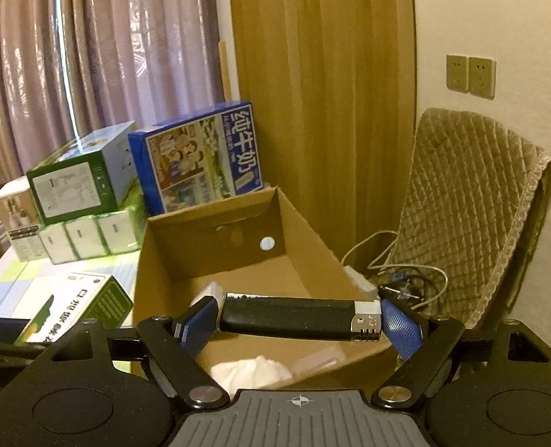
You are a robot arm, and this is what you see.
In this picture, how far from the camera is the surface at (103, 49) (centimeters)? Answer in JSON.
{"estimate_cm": 124}
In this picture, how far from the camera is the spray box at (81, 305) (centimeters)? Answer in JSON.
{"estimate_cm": 17}
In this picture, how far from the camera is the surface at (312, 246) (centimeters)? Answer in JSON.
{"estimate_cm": 39}
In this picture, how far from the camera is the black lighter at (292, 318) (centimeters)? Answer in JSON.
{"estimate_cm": 13}
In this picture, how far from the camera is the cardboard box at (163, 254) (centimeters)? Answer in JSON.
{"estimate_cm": 50}
